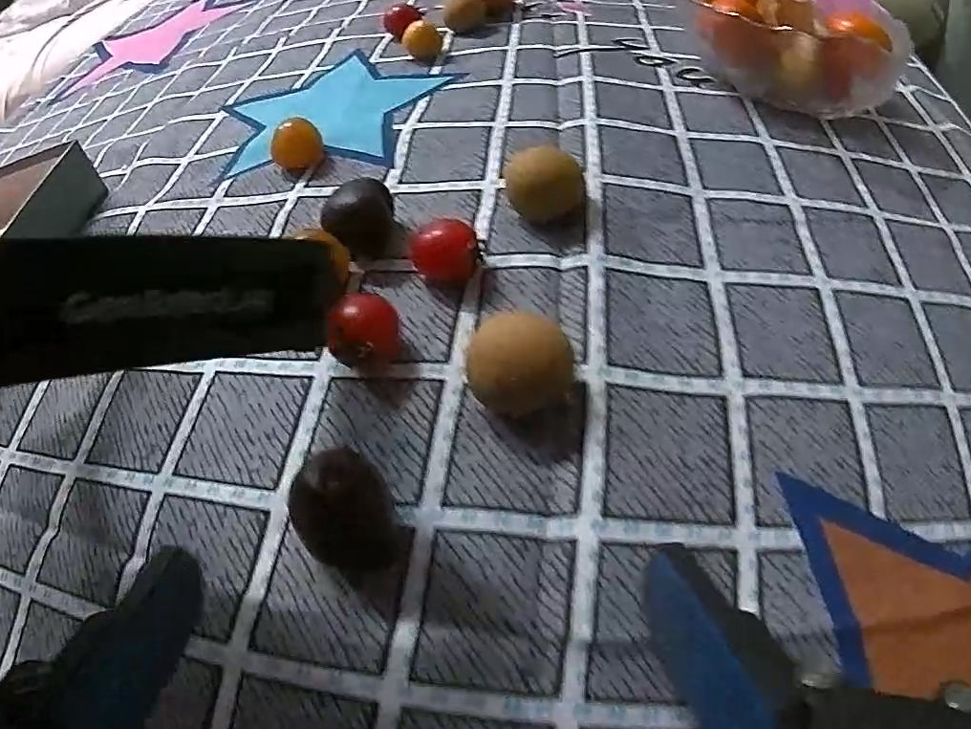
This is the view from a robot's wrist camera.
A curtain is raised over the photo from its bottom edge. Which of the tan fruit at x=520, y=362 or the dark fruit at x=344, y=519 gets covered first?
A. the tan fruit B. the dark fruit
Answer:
B
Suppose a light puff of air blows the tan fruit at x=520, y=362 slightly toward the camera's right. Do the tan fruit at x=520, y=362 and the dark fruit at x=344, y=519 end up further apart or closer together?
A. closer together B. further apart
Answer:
B
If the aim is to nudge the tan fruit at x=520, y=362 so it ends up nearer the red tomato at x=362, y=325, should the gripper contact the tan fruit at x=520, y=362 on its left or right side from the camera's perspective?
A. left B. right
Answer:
B
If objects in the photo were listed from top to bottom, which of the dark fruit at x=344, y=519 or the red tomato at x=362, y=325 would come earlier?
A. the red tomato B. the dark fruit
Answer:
A
